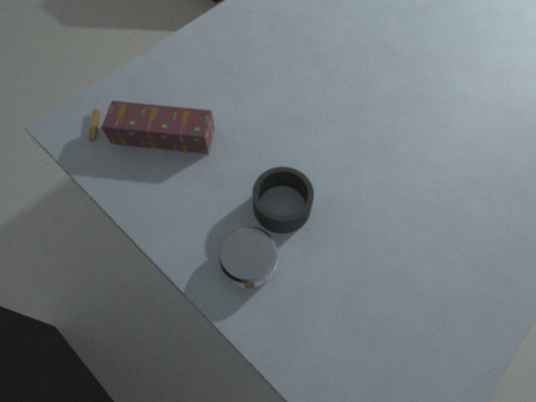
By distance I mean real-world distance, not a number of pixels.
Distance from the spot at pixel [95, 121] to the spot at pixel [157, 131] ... 14.2 cm
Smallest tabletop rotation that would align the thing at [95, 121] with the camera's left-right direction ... 85 degrees
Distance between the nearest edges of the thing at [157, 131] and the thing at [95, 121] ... 2.8 cm
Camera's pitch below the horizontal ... 63 degrees
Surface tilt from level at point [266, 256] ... 0 degrees
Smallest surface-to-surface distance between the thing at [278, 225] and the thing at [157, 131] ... 11.4 cm
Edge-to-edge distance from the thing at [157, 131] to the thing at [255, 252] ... 16.1 cm
